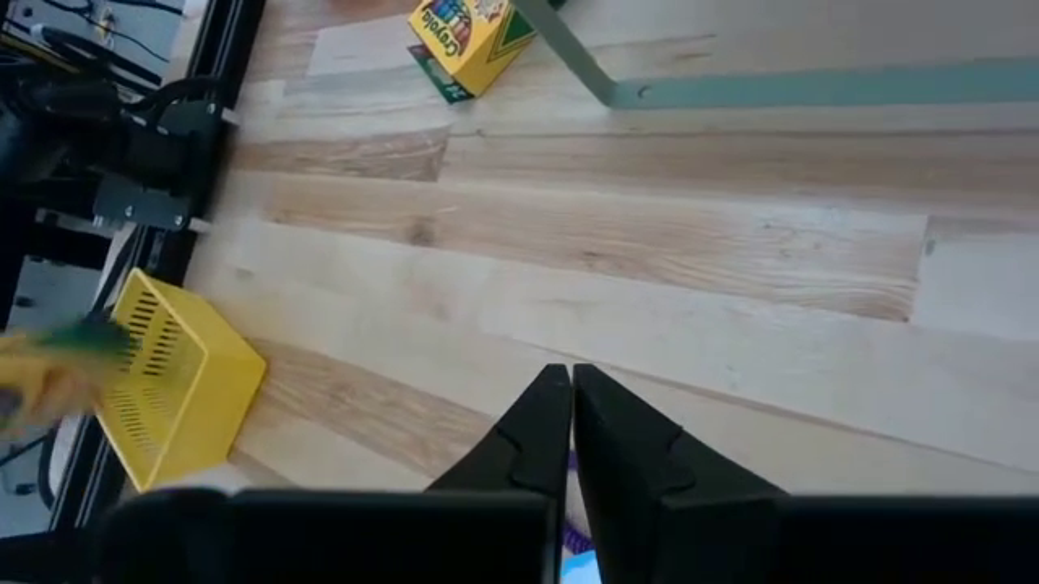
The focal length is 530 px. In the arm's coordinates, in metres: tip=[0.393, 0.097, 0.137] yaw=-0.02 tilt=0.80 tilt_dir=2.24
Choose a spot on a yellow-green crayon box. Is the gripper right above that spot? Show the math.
Yellow-green crayon box: pixel (474, 33)
Going straight down, the gripper lands at: (728, 400)
Error right in the picture ~ -0.122 m
Error up in the picture ~ 0.219 m
Picture right, in the arm's axes = (cos(yaw), sin(yaw)) = (cos(-0.02), sin(-0.02)) = (1.000, -0.020)
Picture up, in the arm's axes = (-sin(yaw), cos(yaw)) = (0.020, 1.000)
Move = error right * picture right + error up * picture up = -0.122 * (1.000, -0.020) + 0.219 * (0.020, 1.000) = (-0.118, 0.221) m
Goal = tip + move = (0.393, 0.097) + (-0.118, 0.221) = (0.275, 0.318) m
Distance to move = sqrt((-0.118)**2 + 0.221**2) = 0.251 m
Lined up (within 0.02 m)? 0.251 >= 0.02, so no
